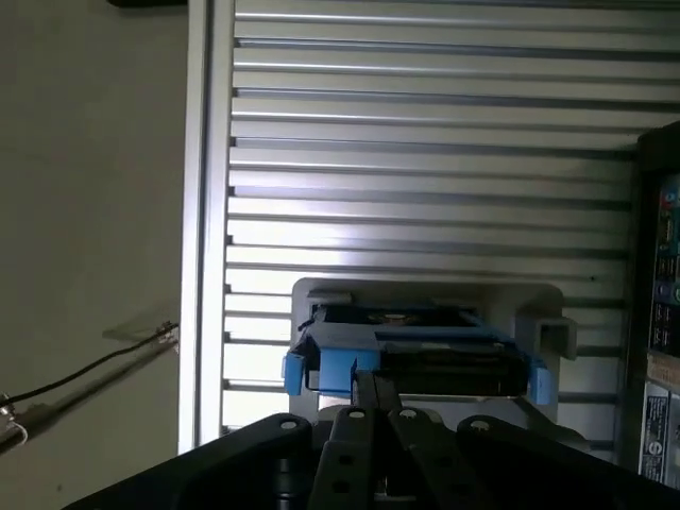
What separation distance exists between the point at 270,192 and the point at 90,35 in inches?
46.38

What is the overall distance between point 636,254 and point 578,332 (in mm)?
76

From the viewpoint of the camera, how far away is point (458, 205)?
33.7cm

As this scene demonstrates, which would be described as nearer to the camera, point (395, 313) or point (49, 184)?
point (395, 313)

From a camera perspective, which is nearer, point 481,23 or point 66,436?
point 481,23

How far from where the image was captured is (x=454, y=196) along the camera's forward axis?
0.337 metres

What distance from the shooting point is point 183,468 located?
0.082m

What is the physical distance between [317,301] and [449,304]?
105mm

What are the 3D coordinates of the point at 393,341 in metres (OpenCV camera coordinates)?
(0.027, 0.040, 0.210)

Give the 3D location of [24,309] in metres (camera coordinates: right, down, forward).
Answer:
(-0.879, 0.136, 1.164)

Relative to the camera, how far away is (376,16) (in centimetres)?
33.6

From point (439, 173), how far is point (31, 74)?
1328 millimetres

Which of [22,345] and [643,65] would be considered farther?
[22,345]

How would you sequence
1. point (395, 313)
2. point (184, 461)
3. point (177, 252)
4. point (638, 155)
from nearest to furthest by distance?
point (184, 461)
point (395, 313)
point (638, 155)
point (177, 252)

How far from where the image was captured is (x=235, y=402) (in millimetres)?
346

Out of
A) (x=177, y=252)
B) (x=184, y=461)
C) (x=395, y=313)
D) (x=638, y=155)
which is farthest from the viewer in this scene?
(x=177, y=252)

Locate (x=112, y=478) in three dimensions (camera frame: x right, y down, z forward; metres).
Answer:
(-0.645, 0.618, 1.180)

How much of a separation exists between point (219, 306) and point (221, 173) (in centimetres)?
10.8

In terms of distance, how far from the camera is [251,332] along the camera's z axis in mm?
344

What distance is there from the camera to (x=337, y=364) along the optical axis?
0.612ft

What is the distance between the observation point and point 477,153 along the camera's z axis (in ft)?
1.102

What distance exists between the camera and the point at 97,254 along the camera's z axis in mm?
1157

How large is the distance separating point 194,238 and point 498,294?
0.817ft
